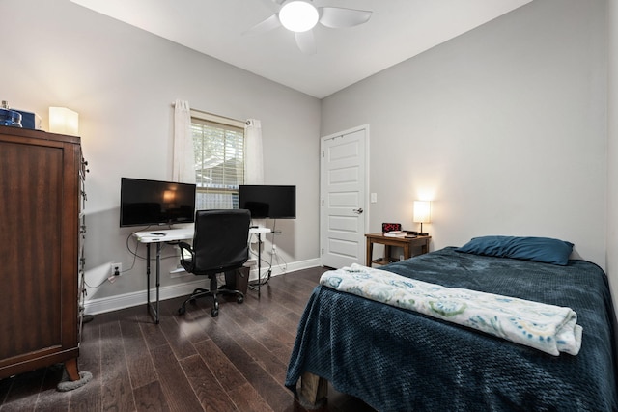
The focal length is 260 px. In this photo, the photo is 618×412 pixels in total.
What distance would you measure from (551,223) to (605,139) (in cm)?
77

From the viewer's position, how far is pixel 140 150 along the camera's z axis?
284cm

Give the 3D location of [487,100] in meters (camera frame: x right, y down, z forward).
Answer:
(1.91, -1.13, 2.75)

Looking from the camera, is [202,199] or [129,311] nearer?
[129,311]

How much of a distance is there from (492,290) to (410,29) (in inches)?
110

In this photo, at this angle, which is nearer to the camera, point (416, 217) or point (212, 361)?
point (212, 361)

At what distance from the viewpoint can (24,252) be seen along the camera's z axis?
1437 millimetres

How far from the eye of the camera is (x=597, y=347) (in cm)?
84

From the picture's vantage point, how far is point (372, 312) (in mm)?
1149

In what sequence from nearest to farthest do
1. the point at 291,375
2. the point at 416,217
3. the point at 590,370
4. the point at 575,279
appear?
the point at 590,370
the point at 291,375
the point at 575,279
the point at 416,217

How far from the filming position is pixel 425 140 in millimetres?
3268

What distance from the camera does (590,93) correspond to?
2160 mm

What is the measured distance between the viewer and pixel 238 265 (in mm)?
2721

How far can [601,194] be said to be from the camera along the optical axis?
2117mm

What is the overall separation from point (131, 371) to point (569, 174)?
148 inches

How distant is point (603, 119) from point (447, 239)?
5.38 feet

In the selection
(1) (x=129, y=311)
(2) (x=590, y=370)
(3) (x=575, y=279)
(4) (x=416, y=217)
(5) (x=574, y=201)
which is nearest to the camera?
(2) (x=590, y=370)

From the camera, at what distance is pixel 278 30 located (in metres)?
2.86

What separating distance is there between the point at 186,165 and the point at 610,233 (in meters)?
3.78

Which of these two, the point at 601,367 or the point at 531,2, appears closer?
the point at 601,367

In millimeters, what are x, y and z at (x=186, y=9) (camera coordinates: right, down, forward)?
(-1210, -1952, 2541)

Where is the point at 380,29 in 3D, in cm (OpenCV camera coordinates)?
(79, -194, 281)

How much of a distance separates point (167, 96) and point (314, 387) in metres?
3.27
